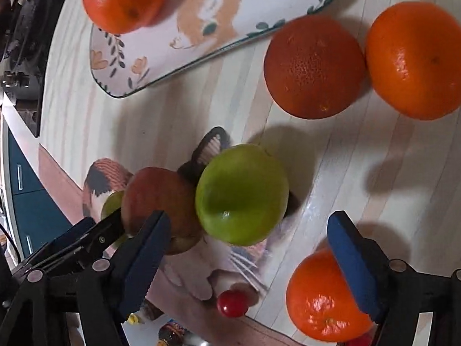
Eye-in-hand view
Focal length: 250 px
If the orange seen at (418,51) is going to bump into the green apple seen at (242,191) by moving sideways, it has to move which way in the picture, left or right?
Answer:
left
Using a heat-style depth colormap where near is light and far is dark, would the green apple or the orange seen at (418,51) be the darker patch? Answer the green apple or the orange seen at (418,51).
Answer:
the green apple
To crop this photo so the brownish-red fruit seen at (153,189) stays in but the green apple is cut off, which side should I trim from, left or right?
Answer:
right
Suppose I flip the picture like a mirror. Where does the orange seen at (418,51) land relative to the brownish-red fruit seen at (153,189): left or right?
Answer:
left
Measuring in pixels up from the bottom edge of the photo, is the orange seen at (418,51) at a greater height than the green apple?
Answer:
yes
